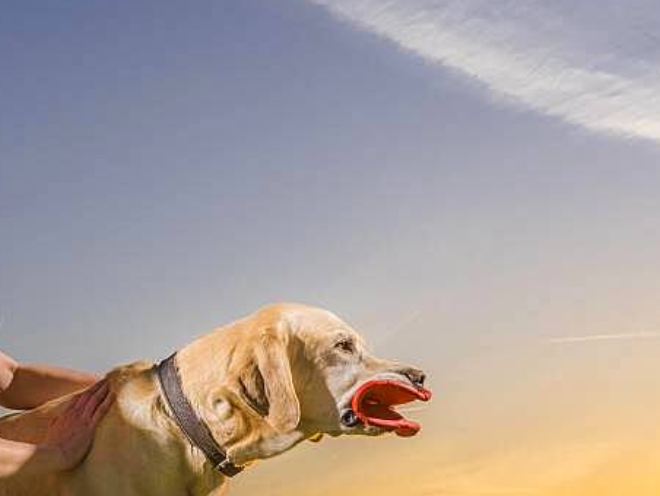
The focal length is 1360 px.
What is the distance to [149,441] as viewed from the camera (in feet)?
13.2

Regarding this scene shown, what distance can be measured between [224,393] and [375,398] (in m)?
0.45

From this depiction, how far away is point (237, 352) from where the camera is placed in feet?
13.3

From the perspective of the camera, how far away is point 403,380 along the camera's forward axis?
157 inches

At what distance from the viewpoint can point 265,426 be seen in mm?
4005

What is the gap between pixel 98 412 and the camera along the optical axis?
13.5 feet

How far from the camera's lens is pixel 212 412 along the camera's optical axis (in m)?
4.01

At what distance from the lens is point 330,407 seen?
4048 mm

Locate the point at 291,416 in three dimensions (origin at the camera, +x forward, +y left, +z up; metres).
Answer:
(4.00, 0.11, -0.50)

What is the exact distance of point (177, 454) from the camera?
4.02 metres

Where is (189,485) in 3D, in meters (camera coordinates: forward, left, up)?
(4.02, 0.42, -0.71)

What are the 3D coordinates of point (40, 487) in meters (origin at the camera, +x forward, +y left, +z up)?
(4.34, 0.94, -0.78)

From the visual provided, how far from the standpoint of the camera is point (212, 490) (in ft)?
13.3
